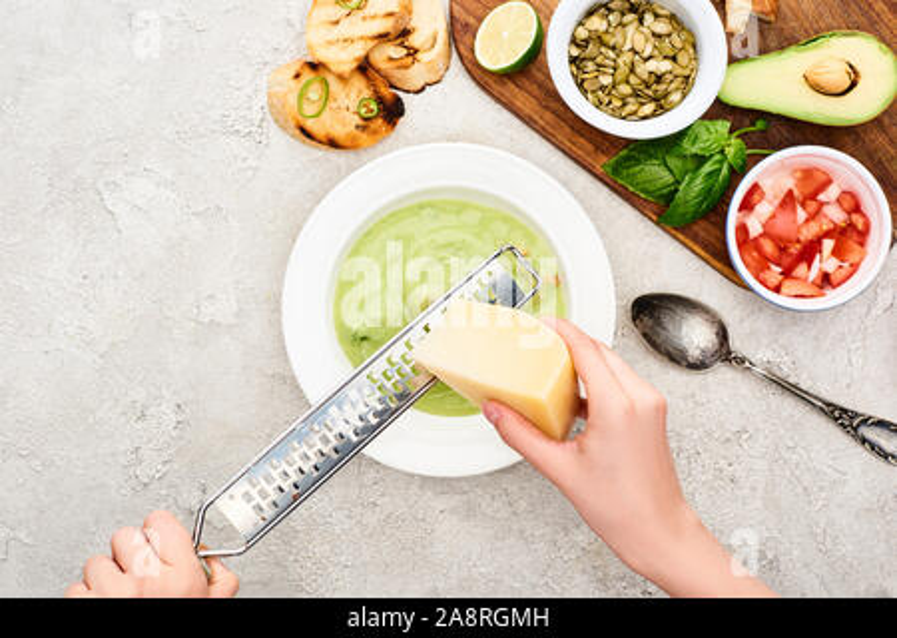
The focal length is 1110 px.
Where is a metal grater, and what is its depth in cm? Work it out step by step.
Position in the image: (349, 413)
Endpoints: (198, 553), (521, 258)
Span in the image = sqrt((521 - 198)**2 + (553 - 258)**2) = 437 px
Real span ~ 29.3 cm
Distance = focal length * real span / span in the image = 1110 * 29.3 / 437 = 74.4 cm
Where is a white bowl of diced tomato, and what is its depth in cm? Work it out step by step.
Position in the image: (808, 228)
Endpoints: (752, 288), (866, 170)
Span in the image = sqrt((866 - 752)**2 + (288 - 170)**2) = 164 px
Real span ~ 11.5 cm
Distance = focal length * real span / span in the image = 1110 * 11.5 / 164 = 77.8 cm
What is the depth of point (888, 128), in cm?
79.3
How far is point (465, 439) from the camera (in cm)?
77.7
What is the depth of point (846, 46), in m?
0.744
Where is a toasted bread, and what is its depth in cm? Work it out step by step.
Position in the image: (335, 106)
Endpoints: (268, 94), (401, 116)
Span in the image = sqrt((401 - 268)**2 + (116 - 94)**2) = 135 px
Real span ~ 10.0 cm
Distance = focal length * real span / span in the image = 1110 * 10.0 / 135 = 82.2 cm
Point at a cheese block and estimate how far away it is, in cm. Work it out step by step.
Position in the image: (505, 363)
Endpoints: (435, 325), (579, 403)
Span in the image = sqrt((579 - 435)**2 + (403 - 325)**2) = 164 px
Real span ~ 10.1 cm
Distance = focal length * real span / span in the image = 1110 * 10.1 / 164 = 68.4 cm
